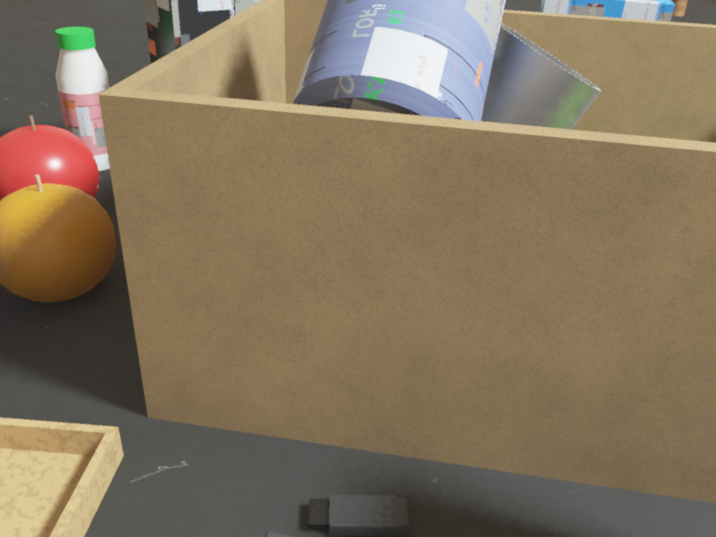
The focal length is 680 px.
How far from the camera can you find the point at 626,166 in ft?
0.817

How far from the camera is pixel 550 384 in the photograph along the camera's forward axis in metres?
0.303

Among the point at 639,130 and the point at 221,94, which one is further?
the point at 639,130

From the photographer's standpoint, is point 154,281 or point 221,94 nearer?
point 154,281

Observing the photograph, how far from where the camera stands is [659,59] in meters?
0.462

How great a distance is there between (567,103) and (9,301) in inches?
14.34

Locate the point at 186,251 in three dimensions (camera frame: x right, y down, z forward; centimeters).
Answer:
(-7.5, -0.7, 29.9)

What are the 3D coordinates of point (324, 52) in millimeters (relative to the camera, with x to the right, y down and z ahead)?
(-14, -89, 282)

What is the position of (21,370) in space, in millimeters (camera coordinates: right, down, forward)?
(-189, 57, 384)

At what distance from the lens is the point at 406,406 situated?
32.3cm

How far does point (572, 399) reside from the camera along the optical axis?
0.306 meters

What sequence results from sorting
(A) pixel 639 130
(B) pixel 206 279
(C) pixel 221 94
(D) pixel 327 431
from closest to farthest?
1. (B) pixel 206 279
2. (D) pixel 327 431
3. (C) pixel 221 94
4. (A) pixel 639 130

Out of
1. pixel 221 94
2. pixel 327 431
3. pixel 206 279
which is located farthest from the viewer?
pixel 221 94

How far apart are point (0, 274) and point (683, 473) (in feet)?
1.271

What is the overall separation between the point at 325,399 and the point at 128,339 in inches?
5.87

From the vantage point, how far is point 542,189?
0.259 meters

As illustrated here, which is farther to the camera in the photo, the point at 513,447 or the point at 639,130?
the point at 639,130

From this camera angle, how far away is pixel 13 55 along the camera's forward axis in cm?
96.5

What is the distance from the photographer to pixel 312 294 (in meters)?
0.300

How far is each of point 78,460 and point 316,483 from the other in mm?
114

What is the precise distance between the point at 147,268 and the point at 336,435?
12.3cm

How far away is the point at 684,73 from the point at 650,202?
0.261 metres

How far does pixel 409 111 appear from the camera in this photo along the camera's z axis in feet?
0.881
